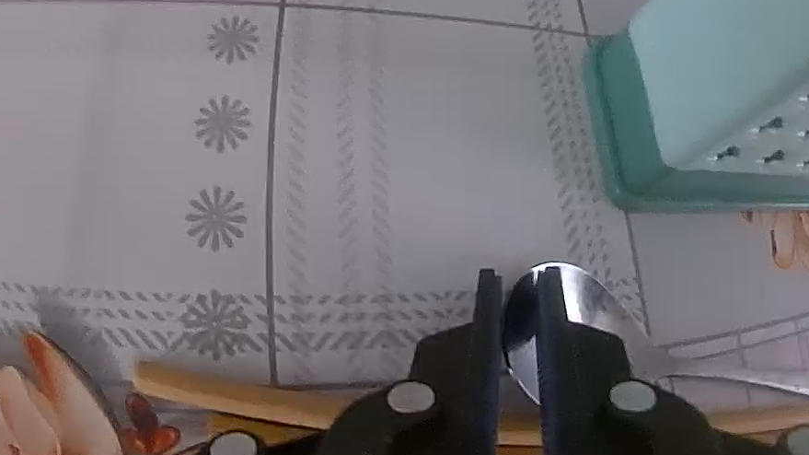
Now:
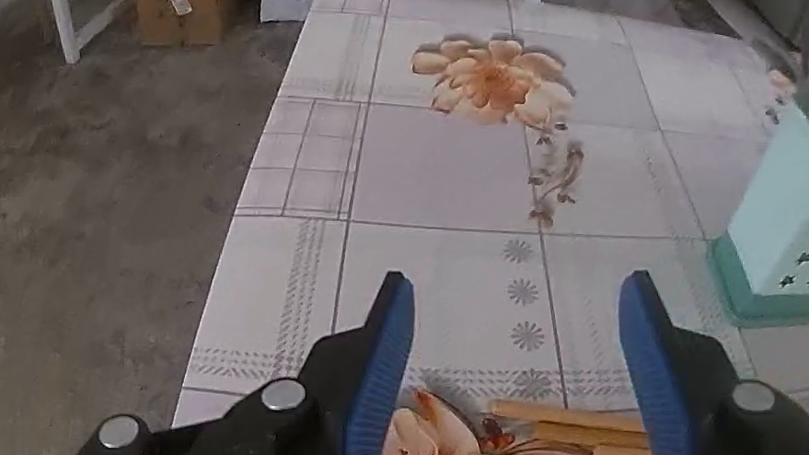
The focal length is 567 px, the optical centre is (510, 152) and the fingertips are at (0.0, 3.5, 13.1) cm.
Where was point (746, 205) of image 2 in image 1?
[669, 0]
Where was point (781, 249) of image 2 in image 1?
[736, 103]
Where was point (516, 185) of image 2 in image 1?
out of view
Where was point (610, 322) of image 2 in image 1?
[382, 191]
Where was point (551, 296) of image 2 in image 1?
[275, 131]
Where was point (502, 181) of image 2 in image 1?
out of view
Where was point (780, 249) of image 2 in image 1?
[731, 102]
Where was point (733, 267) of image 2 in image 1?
[630, 100]
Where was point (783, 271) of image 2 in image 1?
[728, 138]
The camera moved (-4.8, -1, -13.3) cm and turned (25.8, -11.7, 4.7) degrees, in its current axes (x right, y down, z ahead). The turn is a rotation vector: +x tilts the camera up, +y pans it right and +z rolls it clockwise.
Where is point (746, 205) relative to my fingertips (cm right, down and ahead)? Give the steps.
Same point in image 1: (669, 0)
Lens distortion: too large to triangulate
Depth: about 26.6 cm
Right of the camera: about 11.9 cm
Down from the camera: about 2.7 cm
From the fingertips = (right, down, depth) - fingertips = (11.9, 2.7, 26.6) - (0.0, 3.5, 13.1) = (11.9, -0.8, 13.5) cm
Would the fingertips close on that exact spot? no
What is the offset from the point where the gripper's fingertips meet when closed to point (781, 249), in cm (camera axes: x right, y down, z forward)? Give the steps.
Same point in image 1: (736, 103)
Lens distortion: too large to triangulate
Depth: about 23.3 cm
Right of the camera: about 12.3 cm
Down from the camera: about 4.4 cm
From the fingertips = (right, down, depth) - fingertips = (12.3, 4.4, 23.3) - (0.0, 3.5, 13.1) = (12.3, 0.9, 10.2) cm
Would the fingertips close on that exact spot? no
